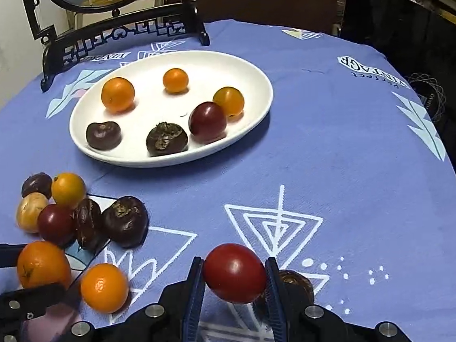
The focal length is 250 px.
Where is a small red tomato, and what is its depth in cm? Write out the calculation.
Location: (234, 273)
Opposite edges: (213, 249), (255, 298)
Size in the image = √((255 - 213)² + (298 - 249)²) = 65 px
Actual size ≈ 3.0 cm
Distance = focal length · actual size / size in the image = 250 · 3.0 / 65 = 11.5 cm
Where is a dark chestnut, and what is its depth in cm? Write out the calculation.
Location: (167, 138)
Opposite edges: (145, 141), (187, 135)
Size in the image = √((187 - 145)² + (141 - 135)²) = 42 px
Actual size ≈ 4.1 cm
Distance = focal length · actual size / size in the image = 250 · 4.1 / 42 = 24.4 cm
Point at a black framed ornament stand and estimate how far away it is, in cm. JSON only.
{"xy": [172, 20], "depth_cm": 44.4}
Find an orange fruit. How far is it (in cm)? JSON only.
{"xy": [104, 284], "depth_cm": 14.8}
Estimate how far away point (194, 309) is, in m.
0.084
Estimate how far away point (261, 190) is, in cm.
22.8
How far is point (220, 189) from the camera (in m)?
0.229
